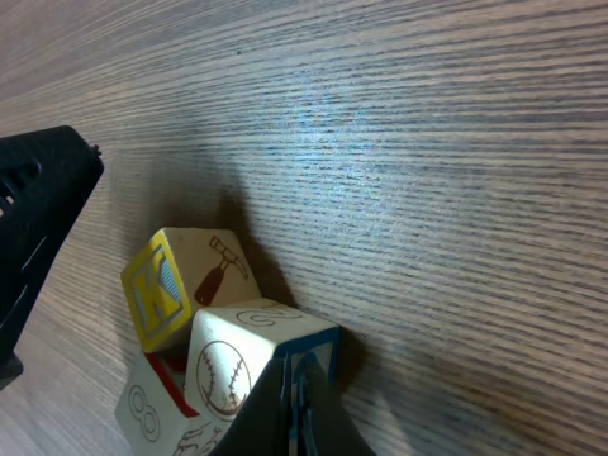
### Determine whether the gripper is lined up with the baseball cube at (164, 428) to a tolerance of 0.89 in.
No.

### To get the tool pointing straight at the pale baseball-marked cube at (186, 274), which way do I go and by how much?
Left 1.2 in / up 0.3 in.

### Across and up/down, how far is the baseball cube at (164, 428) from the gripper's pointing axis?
Left 1.5 in / down 1.3 in.

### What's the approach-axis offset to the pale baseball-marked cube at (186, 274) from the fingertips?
Around 1.3 in.

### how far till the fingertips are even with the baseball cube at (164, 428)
Around 0.5 in.

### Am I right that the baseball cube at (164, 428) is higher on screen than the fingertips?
No.

